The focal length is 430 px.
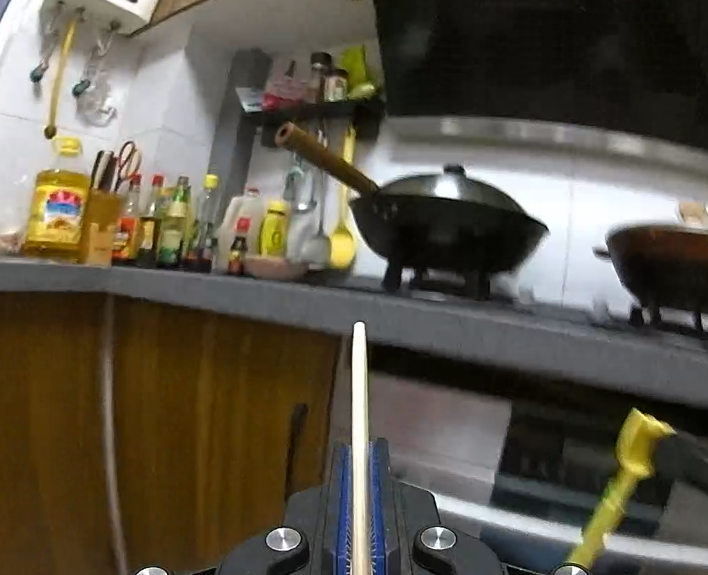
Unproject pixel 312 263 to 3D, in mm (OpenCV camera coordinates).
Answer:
(-107, -64, 1114)

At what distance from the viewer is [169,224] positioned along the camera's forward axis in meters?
1.056

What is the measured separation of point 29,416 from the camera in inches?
21.13

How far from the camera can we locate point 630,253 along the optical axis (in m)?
0.546

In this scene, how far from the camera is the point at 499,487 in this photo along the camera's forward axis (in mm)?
386

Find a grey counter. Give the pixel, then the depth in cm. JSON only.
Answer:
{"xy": [224, 295], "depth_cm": 52.3}

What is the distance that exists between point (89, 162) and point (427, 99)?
2.968 feet

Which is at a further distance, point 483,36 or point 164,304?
point 483,36

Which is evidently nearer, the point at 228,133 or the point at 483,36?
the point at 483,36

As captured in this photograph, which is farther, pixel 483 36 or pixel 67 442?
pixel 483 36

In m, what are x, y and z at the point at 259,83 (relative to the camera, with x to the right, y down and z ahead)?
(-0.299, -0.662, 1.246)

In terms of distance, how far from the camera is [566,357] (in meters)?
0.344

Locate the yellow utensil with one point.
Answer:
(621,483)

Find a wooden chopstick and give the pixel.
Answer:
[359,392]

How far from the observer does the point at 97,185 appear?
3.244 feet

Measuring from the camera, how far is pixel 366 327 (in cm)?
43.2

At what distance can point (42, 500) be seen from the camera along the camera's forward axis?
0.541 meters

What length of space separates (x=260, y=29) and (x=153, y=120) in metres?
0.406

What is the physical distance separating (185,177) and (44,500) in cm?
85.7

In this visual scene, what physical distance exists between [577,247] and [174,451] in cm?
89.5
